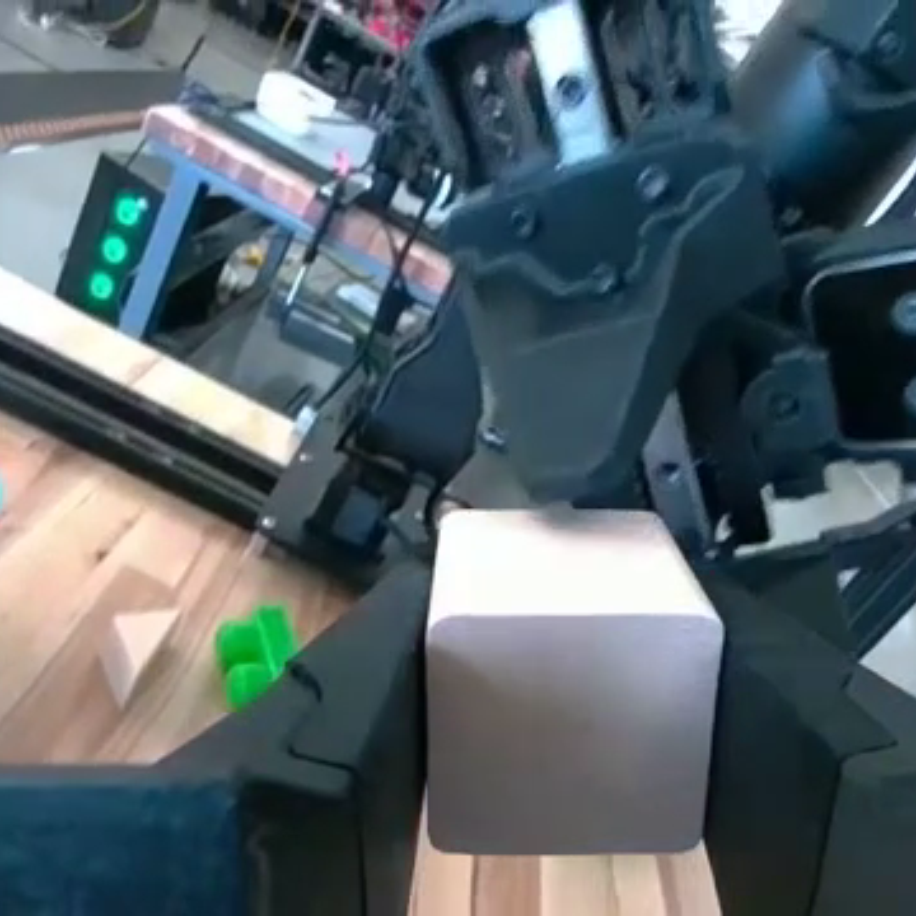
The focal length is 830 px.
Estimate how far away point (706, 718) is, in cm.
8.5
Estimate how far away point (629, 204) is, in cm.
15.3
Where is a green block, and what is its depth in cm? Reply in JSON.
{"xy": [258, 637], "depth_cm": 47.3}
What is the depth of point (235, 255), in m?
2.427
